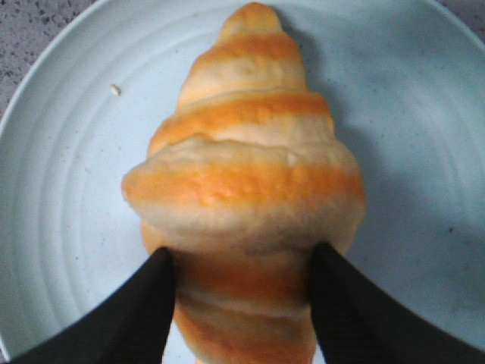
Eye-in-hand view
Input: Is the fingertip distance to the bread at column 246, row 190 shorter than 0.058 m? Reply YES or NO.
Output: YES
